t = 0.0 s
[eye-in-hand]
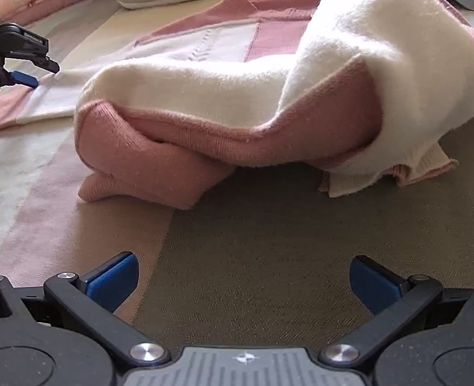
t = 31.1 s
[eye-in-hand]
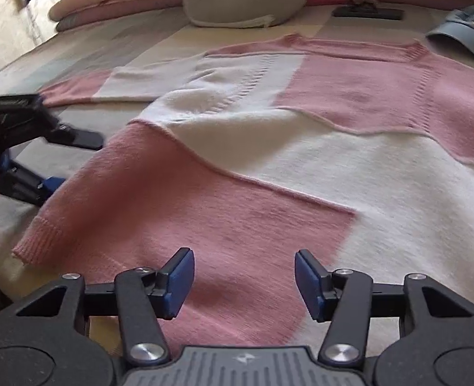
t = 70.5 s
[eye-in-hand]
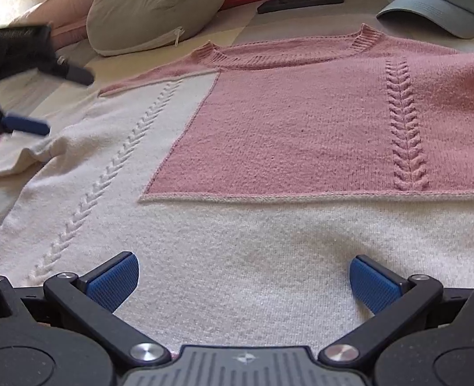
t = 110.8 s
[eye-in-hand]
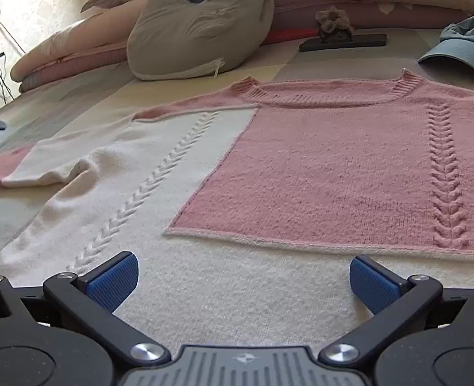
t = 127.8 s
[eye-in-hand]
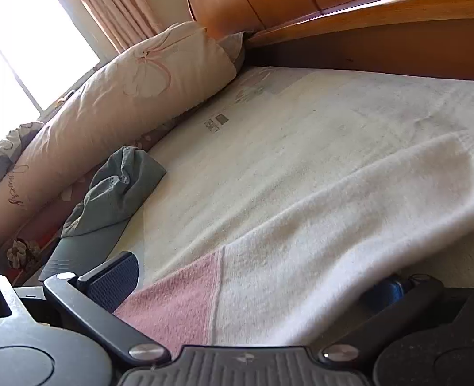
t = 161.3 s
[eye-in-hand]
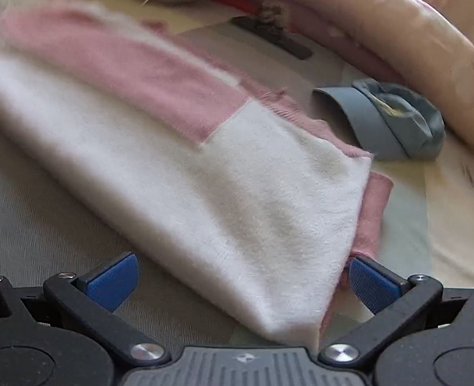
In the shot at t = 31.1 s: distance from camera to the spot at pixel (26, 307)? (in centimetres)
6.9
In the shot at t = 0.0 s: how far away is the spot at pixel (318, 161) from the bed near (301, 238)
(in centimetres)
4.8
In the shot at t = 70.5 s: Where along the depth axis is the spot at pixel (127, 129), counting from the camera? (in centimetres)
31.2
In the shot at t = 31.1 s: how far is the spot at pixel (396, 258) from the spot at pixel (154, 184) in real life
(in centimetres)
20.2
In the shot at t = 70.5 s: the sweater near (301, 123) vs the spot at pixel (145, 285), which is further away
sweater near (301, 123)
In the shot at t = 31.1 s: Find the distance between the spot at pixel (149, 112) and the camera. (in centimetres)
30.9
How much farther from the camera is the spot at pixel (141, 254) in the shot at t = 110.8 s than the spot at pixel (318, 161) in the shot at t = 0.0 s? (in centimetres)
3.8
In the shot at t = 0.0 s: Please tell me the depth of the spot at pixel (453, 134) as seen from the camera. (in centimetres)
20.3
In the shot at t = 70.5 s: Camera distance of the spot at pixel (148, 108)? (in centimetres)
33.5
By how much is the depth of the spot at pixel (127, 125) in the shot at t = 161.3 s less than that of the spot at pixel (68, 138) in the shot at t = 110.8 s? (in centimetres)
19.7
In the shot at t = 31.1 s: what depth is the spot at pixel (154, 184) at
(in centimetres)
28.1
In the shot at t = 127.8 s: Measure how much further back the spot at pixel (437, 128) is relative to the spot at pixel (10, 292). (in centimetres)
10.7
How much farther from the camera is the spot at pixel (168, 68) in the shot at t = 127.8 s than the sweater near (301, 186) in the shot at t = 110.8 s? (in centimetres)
41.0
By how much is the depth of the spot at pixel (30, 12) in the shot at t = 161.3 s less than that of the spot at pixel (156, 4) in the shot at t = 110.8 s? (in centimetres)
32.6
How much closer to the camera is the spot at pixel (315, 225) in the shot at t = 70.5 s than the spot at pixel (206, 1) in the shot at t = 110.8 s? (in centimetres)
39.8
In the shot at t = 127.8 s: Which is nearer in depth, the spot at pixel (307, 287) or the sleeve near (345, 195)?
spot at pixel (307, 287)
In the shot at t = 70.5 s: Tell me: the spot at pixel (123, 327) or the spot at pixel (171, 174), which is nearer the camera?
spot at pixel (123, 327)
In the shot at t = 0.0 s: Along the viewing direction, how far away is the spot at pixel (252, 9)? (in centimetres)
39.5
